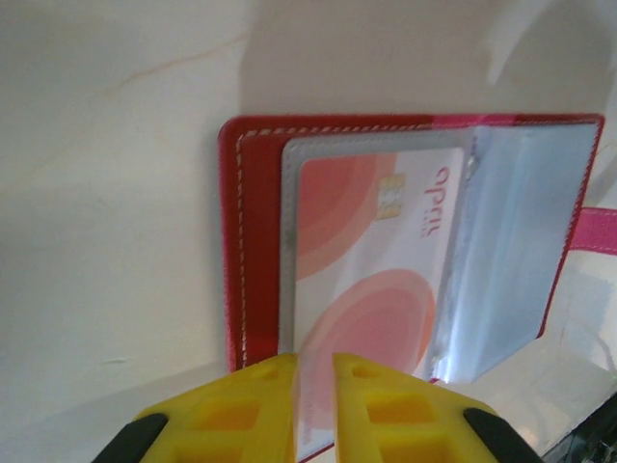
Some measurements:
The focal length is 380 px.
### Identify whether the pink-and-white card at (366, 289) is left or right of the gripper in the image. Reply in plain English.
The side of the gripper that the pink-and-white card at (366, 289) is on is the right.

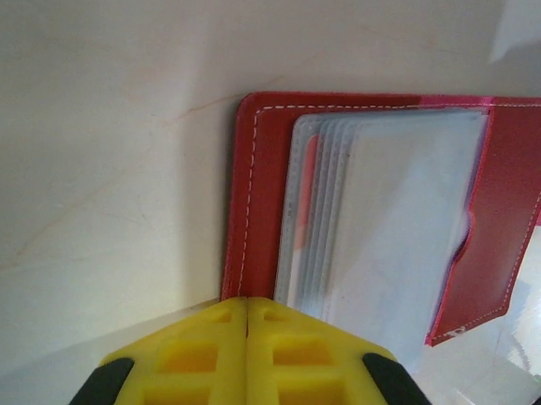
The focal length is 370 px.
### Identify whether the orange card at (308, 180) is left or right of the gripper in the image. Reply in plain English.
The side of the gripper that the orange card at (308, 180) is on is the right.

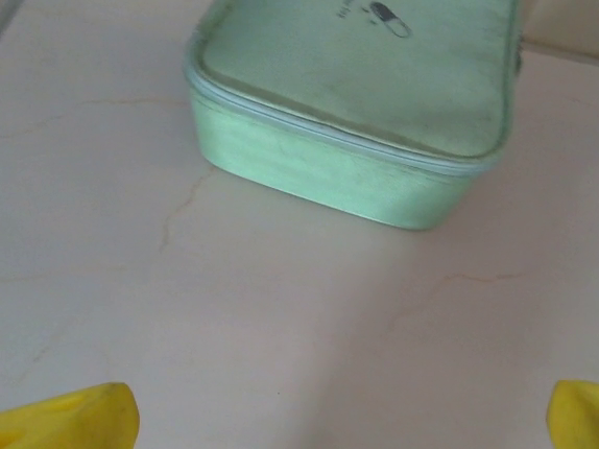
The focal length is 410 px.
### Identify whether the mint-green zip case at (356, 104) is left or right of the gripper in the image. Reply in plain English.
The side of the gripper that the mint-green zip case is on is the right.

